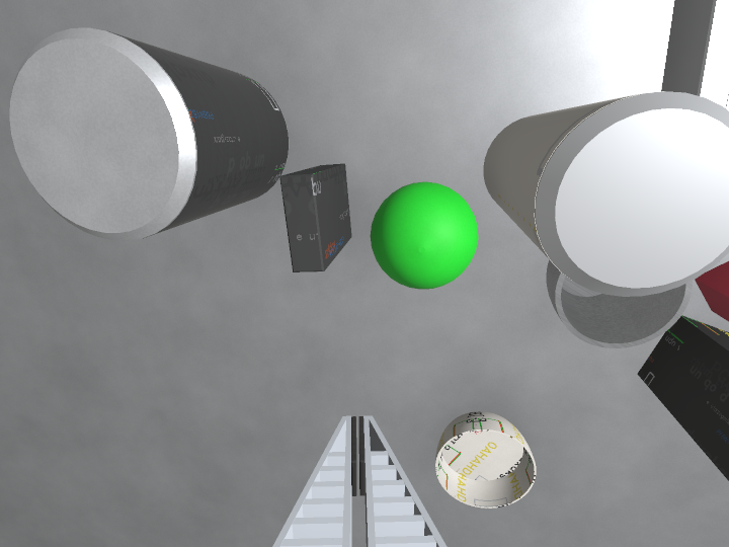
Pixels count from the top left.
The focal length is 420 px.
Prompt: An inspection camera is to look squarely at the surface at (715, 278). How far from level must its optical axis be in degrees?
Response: 0°.

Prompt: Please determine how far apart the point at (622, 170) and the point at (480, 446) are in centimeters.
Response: 23.4 cm.

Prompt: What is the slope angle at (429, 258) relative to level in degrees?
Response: 11°.

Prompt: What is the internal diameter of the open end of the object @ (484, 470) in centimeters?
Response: 6.1 cm.

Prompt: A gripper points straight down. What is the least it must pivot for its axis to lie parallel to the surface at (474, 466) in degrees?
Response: 90°.

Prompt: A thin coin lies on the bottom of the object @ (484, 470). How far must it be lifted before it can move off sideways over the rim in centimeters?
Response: 2.0 cm.

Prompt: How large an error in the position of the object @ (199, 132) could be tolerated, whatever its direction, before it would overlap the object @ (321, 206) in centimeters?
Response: 1.9 cm.

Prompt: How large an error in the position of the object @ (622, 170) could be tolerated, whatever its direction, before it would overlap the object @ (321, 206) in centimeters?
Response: 7.8 cm.

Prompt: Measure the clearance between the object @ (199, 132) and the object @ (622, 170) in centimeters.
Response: 11.2 cm.

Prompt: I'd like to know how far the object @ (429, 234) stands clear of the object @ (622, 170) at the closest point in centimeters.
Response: 1.2 cm.

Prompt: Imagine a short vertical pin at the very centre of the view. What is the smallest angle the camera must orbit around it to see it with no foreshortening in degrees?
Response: 70°.

